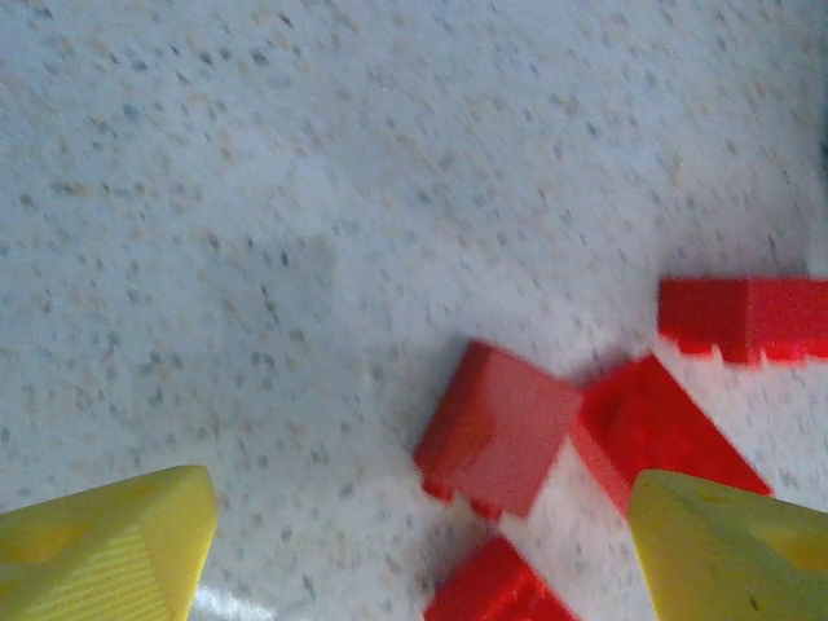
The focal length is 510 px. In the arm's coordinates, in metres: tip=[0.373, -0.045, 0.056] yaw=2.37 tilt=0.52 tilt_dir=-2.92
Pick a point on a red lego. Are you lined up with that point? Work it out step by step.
Red lego: at (496, 434)
Spot straight below the gripper: (372, 430)
Error right in the image ≈ 0.029 m
Error up in the image ≈ 0.002 m
Image right, in the arm's axes = (cos(yaw), sin(yaw)) = (cos(2.37), sin(2.37)) = (-0.717, 0.697)
Image up, in the arm's axes = (-sin(yaw), cos(yaw)) = (-0.697, -0.717)
Move = error right × image right + error up × image up = 0.029 × (-0.717, 0.697) + 0.002 × (-0.697, -0.717) = (-0.022, 0.019) m
New position = tip + move = (0.373, -0.045) + (-0.022, 0.019) = (0.351, -0.026) m
Length of the move = √((-0.022)² + 0.019²) = 0.029 m
Lined up (within 0.02 m)? 0.029 ≥ 0.02, so no
